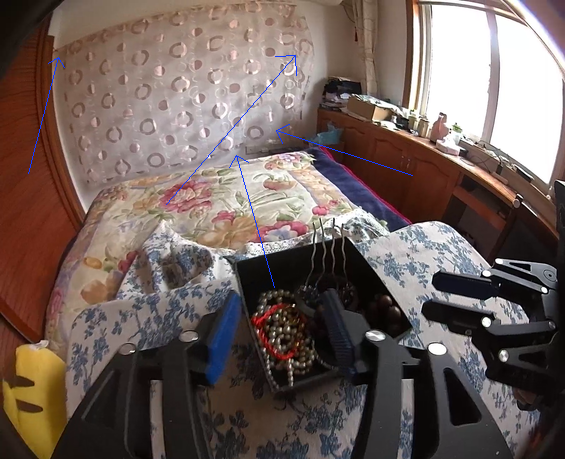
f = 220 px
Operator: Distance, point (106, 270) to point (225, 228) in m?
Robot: 0.468 m
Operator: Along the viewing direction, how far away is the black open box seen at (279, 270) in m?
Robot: 0.222 m
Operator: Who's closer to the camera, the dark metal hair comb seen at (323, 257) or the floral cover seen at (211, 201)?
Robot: The dark metal hair comb
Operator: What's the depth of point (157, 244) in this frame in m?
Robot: 0.642 m
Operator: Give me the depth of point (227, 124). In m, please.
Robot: 1.665 m
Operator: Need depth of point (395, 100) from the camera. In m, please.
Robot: 1.437 m
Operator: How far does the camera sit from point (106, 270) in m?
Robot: 0.557 m
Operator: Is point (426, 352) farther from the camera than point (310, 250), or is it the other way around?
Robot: Point (310, 250)
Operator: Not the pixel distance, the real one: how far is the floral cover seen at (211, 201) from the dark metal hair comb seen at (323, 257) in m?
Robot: 0.795 m
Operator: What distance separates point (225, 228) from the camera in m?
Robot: 0.750 m
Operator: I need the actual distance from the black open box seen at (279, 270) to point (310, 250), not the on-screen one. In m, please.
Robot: 0.038 m
